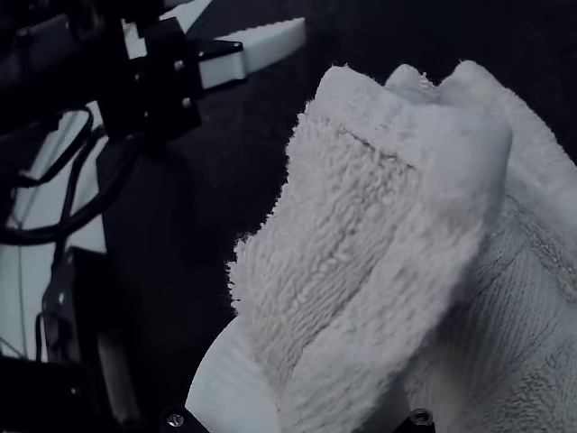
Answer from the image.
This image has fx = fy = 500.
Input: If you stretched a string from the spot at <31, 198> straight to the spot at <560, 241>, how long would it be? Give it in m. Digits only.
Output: 0.809
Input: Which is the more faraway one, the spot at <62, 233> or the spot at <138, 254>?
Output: spot at <138, 254>
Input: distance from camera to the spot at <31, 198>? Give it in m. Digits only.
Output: 0.739
